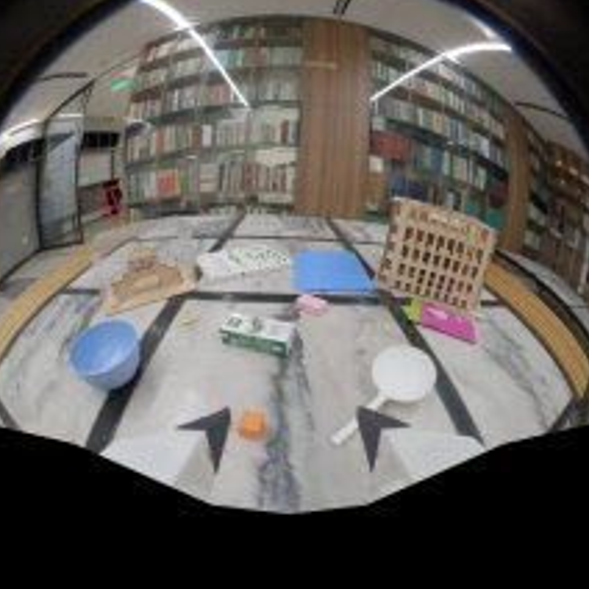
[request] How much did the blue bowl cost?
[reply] I can't tell its price from a photo.
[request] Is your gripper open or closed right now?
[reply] It is open.
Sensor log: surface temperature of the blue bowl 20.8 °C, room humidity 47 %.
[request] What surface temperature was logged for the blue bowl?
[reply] 20.8 °C
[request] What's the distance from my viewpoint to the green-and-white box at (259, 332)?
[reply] ~0.433 m
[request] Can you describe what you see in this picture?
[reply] I see a marble-patterned table holding various small items, with tall shelves full of books behind it and my gripper reaching in from the bottom.
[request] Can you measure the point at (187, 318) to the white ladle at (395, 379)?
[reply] ~0.447 m
